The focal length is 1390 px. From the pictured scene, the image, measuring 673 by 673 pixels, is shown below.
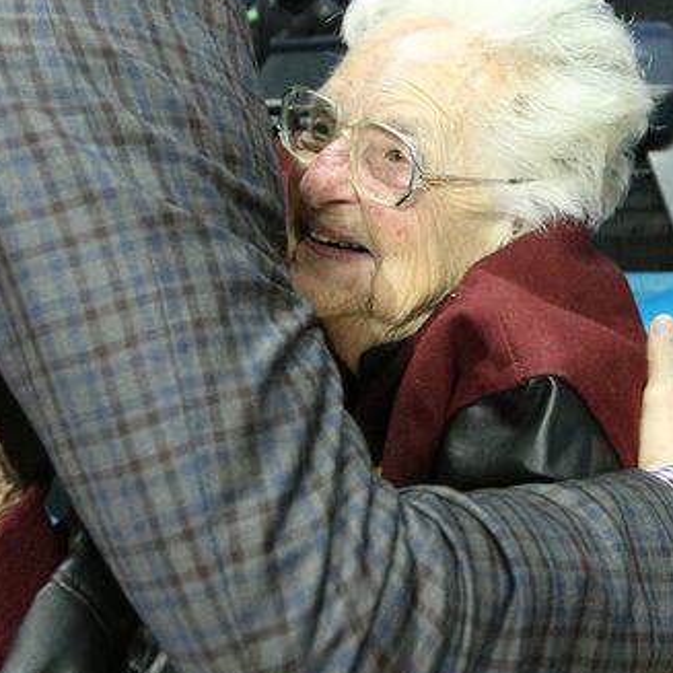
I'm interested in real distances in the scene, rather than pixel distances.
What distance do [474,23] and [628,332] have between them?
391mm

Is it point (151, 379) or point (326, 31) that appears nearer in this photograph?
point (151, 379)

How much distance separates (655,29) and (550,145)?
3.10 meters

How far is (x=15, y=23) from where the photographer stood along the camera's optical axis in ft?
2.69

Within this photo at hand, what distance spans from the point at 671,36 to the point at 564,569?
12.2 feet

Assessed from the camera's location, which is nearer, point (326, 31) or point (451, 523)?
point (451, 523)

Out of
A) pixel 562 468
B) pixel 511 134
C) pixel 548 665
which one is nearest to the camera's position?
pixel 548 665

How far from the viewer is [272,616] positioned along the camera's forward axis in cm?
83

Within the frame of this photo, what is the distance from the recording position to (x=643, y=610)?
1016 mm

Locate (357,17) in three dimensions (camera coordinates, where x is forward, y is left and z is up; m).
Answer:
(1.68, -0.02, 0.38)

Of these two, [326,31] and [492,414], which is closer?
[492,414]

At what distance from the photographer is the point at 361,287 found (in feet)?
5.12

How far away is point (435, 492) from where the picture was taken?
0.98m

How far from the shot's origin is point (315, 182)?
1.59 metres

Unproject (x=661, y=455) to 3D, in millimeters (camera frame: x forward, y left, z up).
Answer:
(1223, -278, -102)

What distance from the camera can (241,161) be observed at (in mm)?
881

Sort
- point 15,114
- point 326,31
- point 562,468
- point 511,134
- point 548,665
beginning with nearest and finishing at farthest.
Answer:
point 15,114, point 548,665, point 562,468, point 511,134, point 326,31

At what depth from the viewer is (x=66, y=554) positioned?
1032 millimetres

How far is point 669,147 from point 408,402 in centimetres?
314

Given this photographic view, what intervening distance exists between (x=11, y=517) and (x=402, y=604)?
12.3 inches

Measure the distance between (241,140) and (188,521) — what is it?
0.24m

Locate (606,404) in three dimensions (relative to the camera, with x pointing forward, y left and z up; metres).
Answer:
(1.24, -0.24, -0.06)

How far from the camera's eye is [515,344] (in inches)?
49.3
